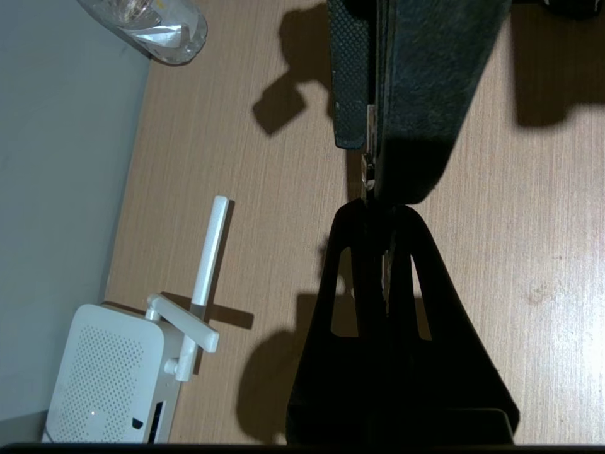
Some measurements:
Q1. 8.2 in: is pixel [197, 130] farther than that from the camera? True or false?
A1. true

Q2. camera to pixel [570, 89] distance pls
A2. 11.3 in

Q3. Going by depth from the camera, is pixel [232, 128] the nearer one relative to pixel [312, 248]? True or false?
A3. false

Q4. What's the depth to pixel [62, 180]?
A4. 15.6 in

Q5. How far off is pixel [51, 245] from whoever took this picture?
A5. 15.5 in

Q6. How far away does pixel [188, 164] sit from the point where this was shot?
A6. 17.1 in

